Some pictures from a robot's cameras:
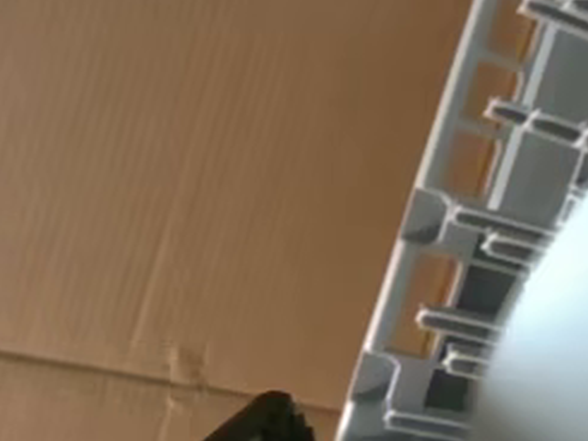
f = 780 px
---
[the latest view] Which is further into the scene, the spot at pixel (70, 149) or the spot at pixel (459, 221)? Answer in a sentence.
That's the spot at pixel (70, 149).

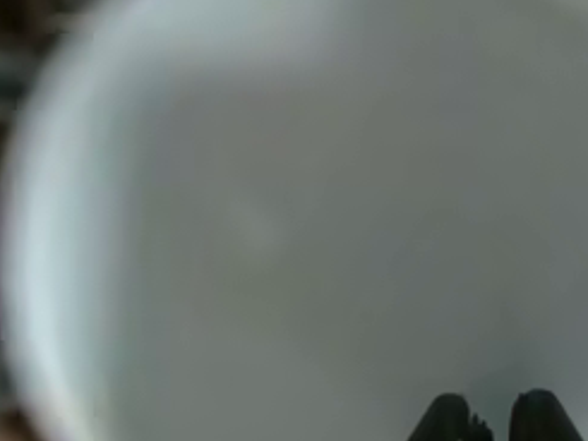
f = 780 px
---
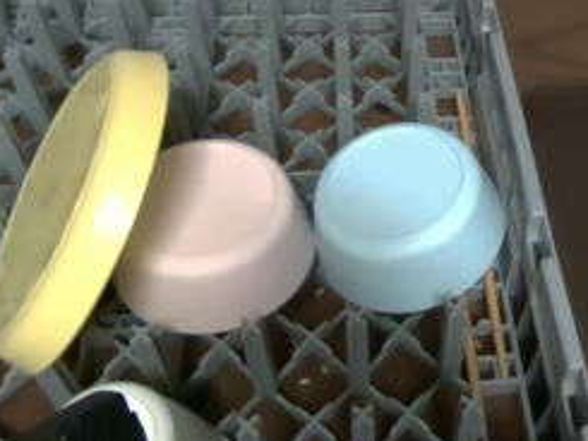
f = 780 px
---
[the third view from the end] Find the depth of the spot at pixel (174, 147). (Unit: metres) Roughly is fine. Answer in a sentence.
It's 0.60 meters away.

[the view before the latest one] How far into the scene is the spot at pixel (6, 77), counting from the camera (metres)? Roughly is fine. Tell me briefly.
Looks like 0.19 meters.

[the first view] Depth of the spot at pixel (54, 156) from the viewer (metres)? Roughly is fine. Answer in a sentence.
It's roughly 0.60 meters from the lens.

